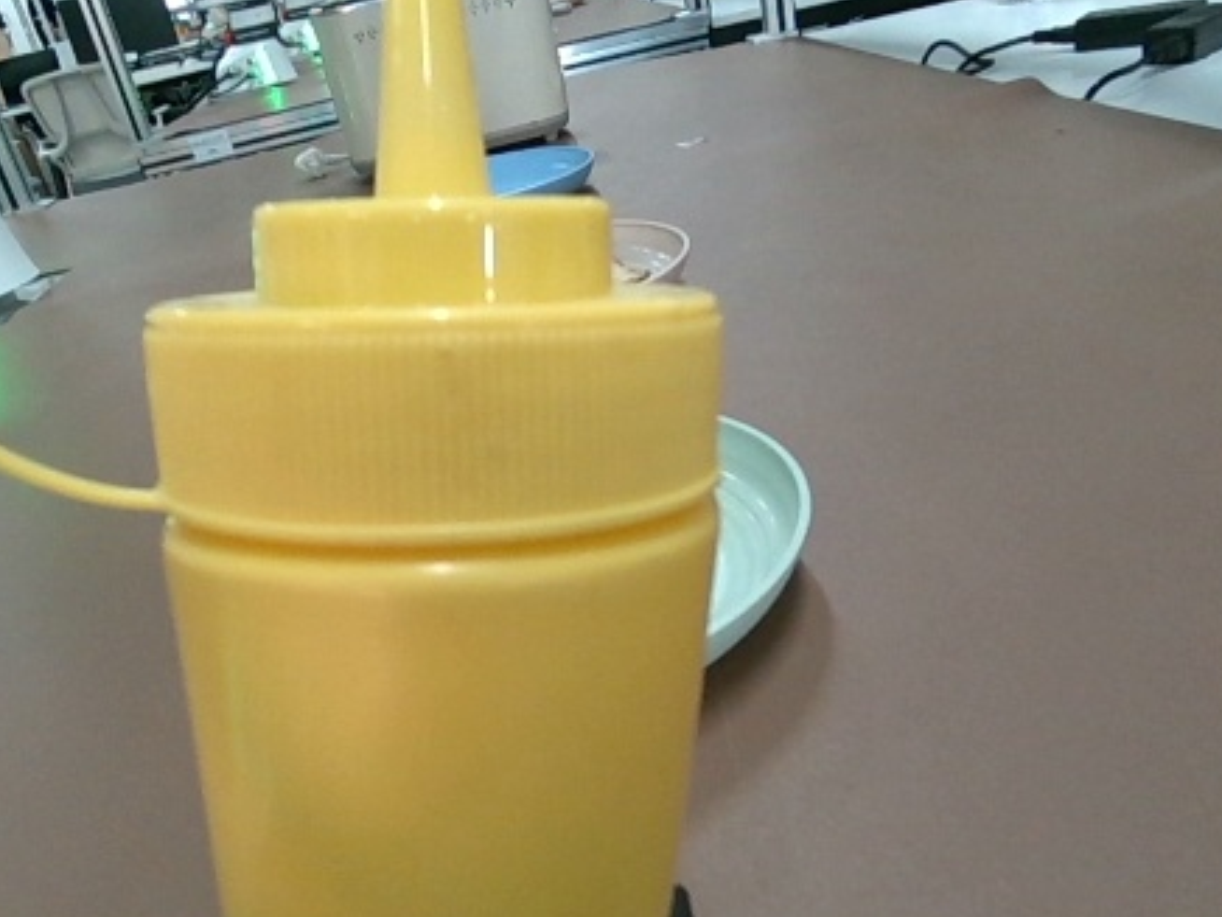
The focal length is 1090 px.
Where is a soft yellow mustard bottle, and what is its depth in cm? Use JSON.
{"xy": [438, 447], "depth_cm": 8.0}
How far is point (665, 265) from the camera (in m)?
0.634
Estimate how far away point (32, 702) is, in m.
0.384
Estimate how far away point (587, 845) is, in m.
0.094
